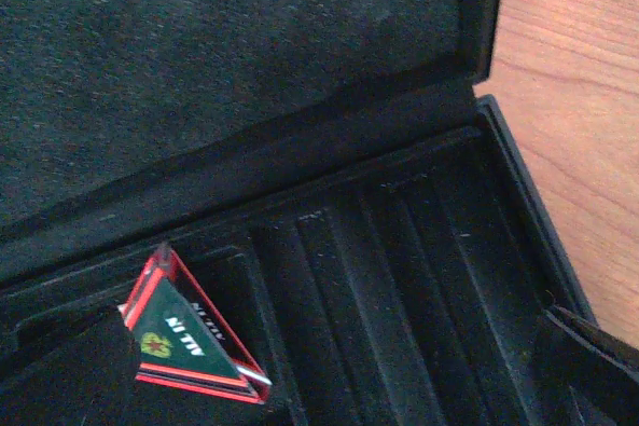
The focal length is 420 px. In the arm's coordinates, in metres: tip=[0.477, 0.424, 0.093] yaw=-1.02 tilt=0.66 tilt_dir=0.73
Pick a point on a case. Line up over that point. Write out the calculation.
Case: at (374, 220)
Spot straight below the gripper: (355, 304)
Error right in the picture: about 0.008 m
Error up in the picture: about 0.032 m
Picture right, in the arm's axes = (cos(yaw), sin(yaw)) = (cos(-1.02), sin(-1.02)) = (0.523, -0.852)
Picture up, in the arm's axes = (-sin(yaw), cos(yaw)) = (0.852, 0.523)
Move = error right * picture right + error up * picture up = 0.008 * (0.523, -0.852) + 0.032 * (0.852, 0.523) = (0.031, 0.010) m
New position = tip + move = (0.477, 0.424) + (0.031, 0.010) = (0.508, 0.434) m
Distance to move = sqrt(0.031^2 + 0.010^2) = 0.033 m
Lined up before the move (within 0.02 m)? 0.033 >= 0.02, so no
